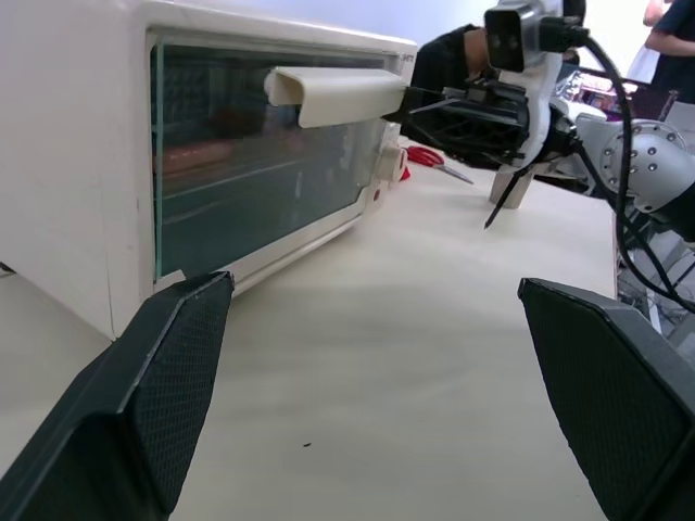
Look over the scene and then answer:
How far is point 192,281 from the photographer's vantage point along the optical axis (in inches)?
3.59

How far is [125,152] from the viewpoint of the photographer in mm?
172

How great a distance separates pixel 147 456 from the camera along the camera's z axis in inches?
2.41

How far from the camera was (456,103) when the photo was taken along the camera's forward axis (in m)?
0.279

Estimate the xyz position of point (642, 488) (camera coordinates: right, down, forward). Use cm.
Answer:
(4.4, 3.4, 6.2)

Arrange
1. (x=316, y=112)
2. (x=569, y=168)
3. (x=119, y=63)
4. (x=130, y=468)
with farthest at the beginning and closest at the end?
(x=569, y=168) → (x=316, y=112) → (x=119, y=63) → (x=130, y=468)

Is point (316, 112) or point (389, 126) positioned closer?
point (316, 112)

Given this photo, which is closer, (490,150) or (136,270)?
(136,270)

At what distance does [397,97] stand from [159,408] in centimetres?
26.5

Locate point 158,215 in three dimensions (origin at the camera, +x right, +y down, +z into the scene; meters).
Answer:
(-0.087, -0.022, 0.197)

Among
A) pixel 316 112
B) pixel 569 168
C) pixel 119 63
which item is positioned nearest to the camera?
pixel 119 63

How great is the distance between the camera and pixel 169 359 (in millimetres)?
67

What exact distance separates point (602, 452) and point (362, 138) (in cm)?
32.9

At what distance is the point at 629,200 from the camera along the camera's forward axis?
0.325m

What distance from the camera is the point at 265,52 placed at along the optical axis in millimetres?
226

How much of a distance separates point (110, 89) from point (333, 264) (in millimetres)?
249

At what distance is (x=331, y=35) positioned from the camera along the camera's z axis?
0.245 metres

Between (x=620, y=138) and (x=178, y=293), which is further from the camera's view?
(x=620, y=138)

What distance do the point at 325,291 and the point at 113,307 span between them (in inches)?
6.63

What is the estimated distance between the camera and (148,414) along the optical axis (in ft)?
0.200

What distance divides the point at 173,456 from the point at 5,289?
294 millimetres

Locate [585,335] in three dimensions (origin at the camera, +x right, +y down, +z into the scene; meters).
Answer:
(0.043, 0.013, 0.076)
